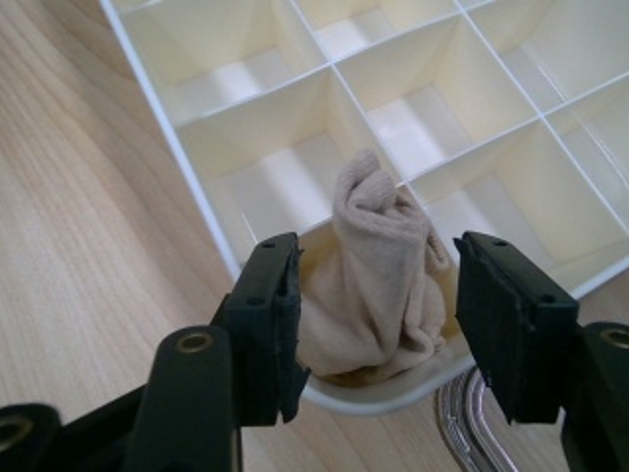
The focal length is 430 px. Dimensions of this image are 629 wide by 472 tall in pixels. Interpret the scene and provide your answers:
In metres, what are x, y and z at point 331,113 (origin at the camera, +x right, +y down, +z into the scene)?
(0.008, -0.056, 0.195)

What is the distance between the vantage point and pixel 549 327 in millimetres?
66

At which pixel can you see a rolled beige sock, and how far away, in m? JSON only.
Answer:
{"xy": [374, 270], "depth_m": 0.127}

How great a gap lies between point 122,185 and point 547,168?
189 mm

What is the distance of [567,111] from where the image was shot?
0.566 feet

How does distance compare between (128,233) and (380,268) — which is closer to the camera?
(380,268)

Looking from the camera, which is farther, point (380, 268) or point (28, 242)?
point (28, 242)

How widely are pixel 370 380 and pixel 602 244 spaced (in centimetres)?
10.8

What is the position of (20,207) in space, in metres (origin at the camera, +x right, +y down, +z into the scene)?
(-0.133, -0.013, 0.202)

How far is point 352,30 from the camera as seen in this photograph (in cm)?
23.1

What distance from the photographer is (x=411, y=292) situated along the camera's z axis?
0.13 metres

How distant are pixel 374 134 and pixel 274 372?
11.2 centimetres

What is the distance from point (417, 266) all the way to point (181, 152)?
7.7cm

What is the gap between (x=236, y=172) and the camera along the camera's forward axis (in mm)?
205

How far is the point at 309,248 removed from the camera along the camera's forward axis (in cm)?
15.3

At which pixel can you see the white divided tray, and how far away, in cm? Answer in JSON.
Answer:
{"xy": [557, 148], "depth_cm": 16.1}

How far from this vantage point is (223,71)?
0.22 metres

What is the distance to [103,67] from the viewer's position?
0.23 meters

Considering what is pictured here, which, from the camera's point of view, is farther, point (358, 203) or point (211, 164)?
point (211, 164)
